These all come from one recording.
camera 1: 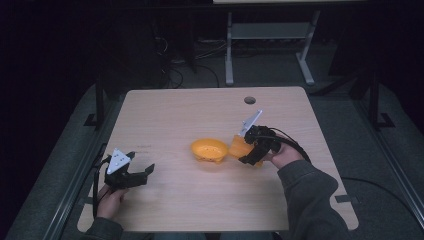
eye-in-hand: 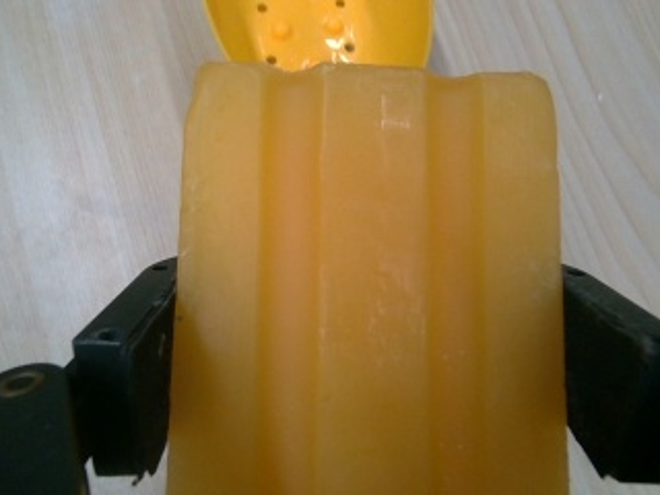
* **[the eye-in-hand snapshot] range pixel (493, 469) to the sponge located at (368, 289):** 3.6cm.
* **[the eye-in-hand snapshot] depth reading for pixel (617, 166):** 20.9cm.
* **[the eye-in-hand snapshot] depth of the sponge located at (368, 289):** 7.5cm.
